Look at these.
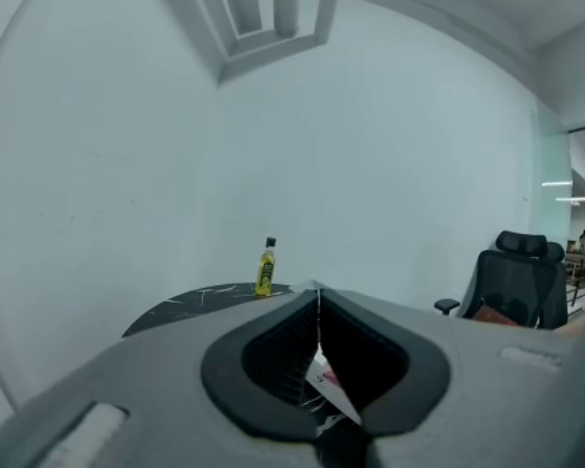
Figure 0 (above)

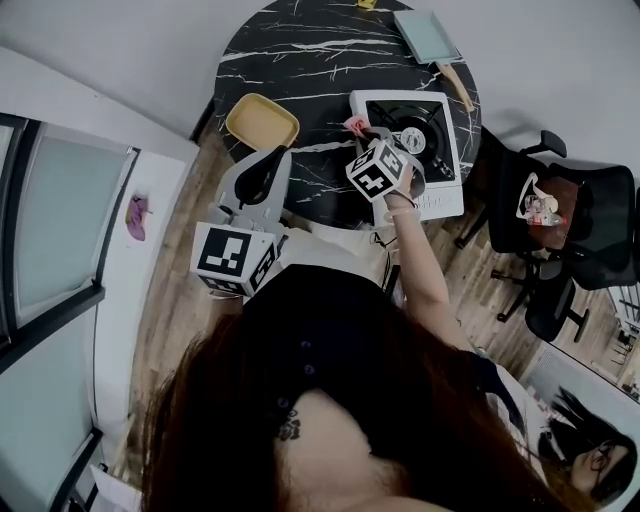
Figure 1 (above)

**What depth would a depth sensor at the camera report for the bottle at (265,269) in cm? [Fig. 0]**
~74.3 cm

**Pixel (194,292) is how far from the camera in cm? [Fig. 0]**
~66.7 cm

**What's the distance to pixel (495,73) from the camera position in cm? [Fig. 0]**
~82.4 cm

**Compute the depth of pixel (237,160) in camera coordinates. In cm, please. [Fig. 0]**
~99.3 cm

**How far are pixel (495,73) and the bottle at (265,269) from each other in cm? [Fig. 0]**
~223.8 cm

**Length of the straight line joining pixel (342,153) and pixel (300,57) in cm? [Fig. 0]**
~62.8 cm

